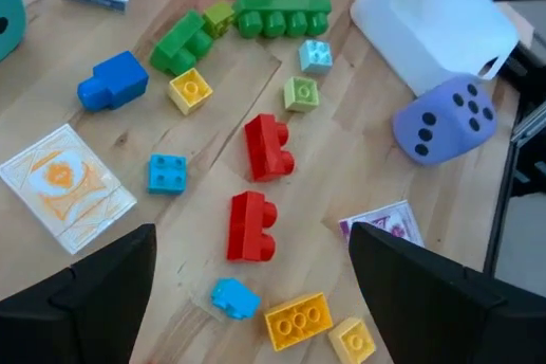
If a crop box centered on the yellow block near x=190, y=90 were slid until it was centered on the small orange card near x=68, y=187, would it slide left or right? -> Left.
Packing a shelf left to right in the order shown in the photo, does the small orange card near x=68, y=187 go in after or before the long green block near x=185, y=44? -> Before.
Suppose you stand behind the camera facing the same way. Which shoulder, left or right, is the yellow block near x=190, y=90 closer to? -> Left.
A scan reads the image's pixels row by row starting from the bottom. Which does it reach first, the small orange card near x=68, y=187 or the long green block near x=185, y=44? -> The small orange card.
